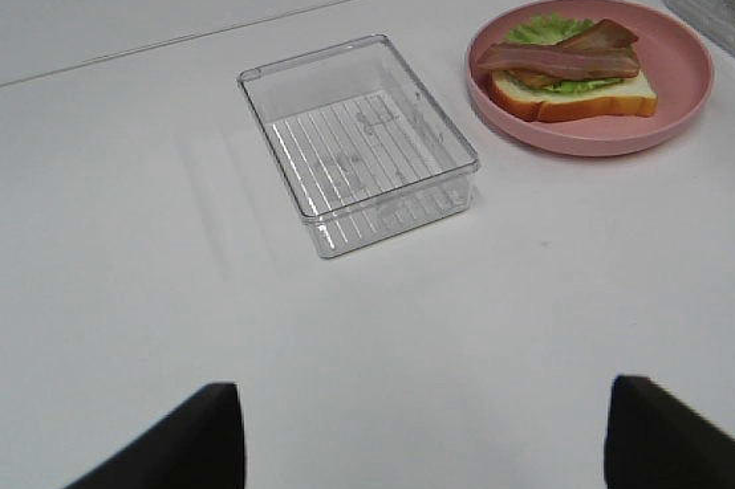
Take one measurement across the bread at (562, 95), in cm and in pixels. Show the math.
True span ≈ 13.6 cm
Edge pixels: (490, 95), (655, 97)
Span in pixels = sqrt((655 - 490)^2 + (97 - 95)^2) = 165 px
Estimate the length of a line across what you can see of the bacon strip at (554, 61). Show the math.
True span ≈ 13.6 cm
Edge pixels: (479, 58), (638, 66)
Span in pixels = sqrt((638 - 479)^2 + (66 - 58)^2) = 159 px
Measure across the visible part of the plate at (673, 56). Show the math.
True span ≈ 20.4 cm
Edge pixels: (467, 76), (713, 76)
Span in pixels = 713 - 467 = 246 px
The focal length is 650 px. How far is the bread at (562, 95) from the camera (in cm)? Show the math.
Depth = focal length * true span / span in pixels = 650 * 13.6 / 165 = 53.6 cm
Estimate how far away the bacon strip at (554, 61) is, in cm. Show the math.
Depth = focal length * true span / span in pixels = 650 * 13.6 / 159 = 55.6 cm
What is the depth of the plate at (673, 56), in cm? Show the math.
Depth = focal length * true span / span in pixels = 650 * 20.4 / 246 = 53.9 cm
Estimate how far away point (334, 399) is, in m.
0.398
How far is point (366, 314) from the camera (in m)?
0.439
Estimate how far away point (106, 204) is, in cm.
51.6
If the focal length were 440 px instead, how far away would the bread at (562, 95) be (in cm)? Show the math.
Depth = focal length * true span / span in pixels = 440 * 13.6 / 165 = 36.3 cm
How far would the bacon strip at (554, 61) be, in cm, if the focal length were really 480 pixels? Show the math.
Depth = focal length * true span / span in pixels = 480 * 13.6 / 159 = 41.1 cm
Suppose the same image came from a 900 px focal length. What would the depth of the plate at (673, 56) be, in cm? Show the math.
Depth = focal length * true span / span in pixels = 900 * 20.4 / 246 = 74.6 cm
